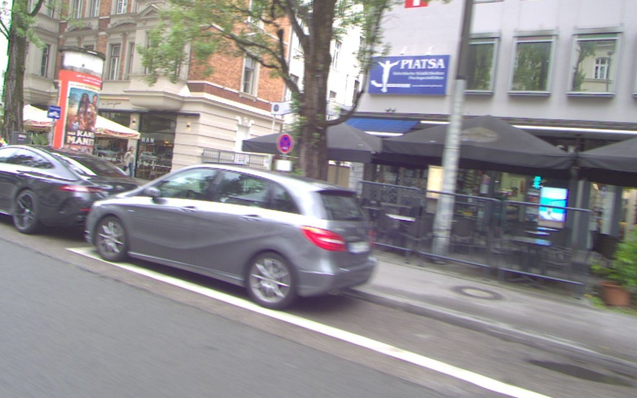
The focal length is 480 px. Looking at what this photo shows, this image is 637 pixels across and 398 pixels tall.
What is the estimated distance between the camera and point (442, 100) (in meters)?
16.9

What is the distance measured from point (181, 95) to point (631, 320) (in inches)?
815

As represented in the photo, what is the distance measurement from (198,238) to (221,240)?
38cm

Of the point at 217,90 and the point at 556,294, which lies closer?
the point at 556,294

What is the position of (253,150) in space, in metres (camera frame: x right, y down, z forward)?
(-1.78, -1.27, 13.00)

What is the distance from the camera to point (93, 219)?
6793 mm

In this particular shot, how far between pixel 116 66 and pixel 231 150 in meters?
8.58

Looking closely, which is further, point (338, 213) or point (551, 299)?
point (551, 299)

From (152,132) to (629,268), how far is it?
1105 inches

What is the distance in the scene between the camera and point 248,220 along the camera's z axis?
566 cm

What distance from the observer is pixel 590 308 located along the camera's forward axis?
7490 mm

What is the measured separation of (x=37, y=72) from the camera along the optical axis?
93.7 feet

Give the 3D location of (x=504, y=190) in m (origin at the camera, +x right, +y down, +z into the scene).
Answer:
(7.37, -0.35, 19.26)

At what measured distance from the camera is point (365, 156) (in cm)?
1128

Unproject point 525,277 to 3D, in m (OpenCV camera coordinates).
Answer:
(3.72, 1.37, 8.81)

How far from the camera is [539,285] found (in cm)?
843

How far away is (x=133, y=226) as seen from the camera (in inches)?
252

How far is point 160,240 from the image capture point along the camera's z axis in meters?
6.20

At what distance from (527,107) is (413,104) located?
383 centimetres

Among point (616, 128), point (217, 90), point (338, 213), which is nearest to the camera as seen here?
point (338, 213)

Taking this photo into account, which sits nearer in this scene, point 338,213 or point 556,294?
point 338,213

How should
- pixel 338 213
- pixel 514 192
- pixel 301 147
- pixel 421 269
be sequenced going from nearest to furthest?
pixel 338 213, pixel 421 269, pixel 301 147, pixel 514 192

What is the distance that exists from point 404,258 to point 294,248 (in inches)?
202
